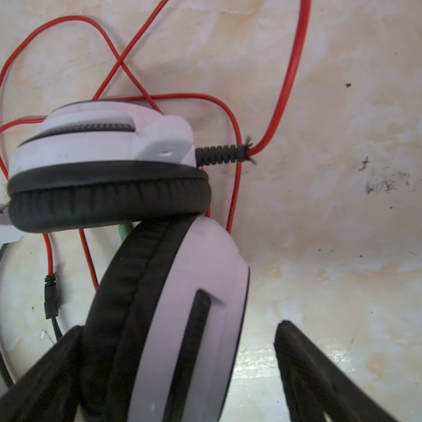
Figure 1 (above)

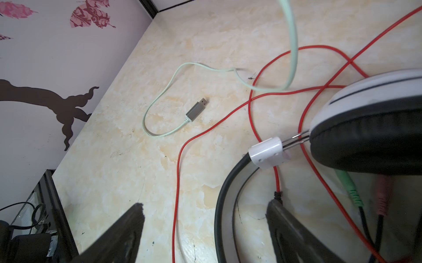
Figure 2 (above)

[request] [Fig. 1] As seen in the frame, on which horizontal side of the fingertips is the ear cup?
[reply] left
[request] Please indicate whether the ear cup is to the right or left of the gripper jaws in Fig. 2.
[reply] right
